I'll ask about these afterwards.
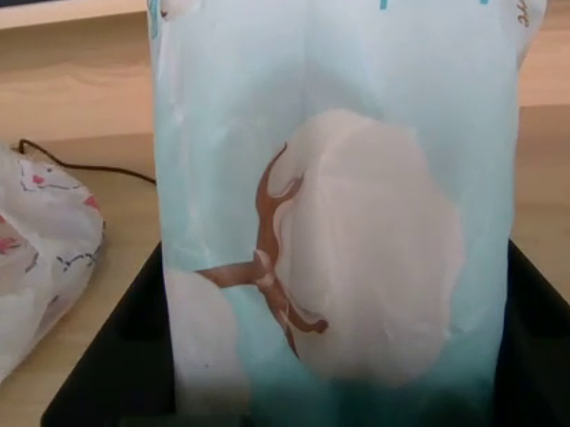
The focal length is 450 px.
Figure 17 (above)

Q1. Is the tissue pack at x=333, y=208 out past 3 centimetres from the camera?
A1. Yes

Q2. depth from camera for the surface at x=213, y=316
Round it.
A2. About 8 centimetres

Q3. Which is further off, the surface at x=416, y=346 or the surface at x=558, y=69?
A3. The surface at x=558, y=69

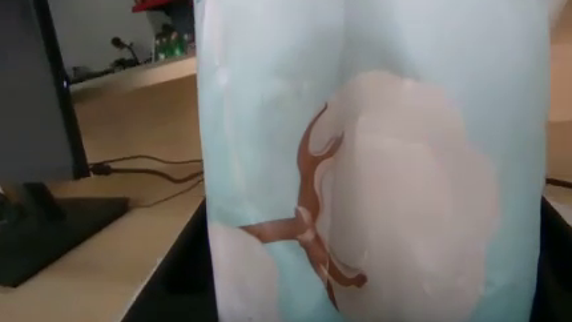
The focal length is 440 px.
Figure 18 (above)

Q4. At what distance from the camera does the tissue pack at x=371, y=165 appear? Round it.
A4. About 7 centimetres

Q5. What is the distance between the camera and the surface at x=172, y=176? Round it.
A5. About 69 centimetres

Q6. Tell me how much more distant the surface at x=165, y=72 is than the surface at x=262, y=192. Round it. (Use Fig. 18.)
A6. About 44 centimetres

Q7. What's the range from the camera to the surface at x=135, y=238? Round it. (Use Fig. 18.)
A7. About 54 centimetres

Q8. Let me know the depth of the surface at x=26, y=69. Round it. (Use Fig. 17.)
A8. About 59 centimetres

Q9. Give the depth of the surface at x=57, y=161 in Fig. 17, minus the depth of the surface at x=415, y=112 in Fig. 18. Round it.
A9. 50 centimetres

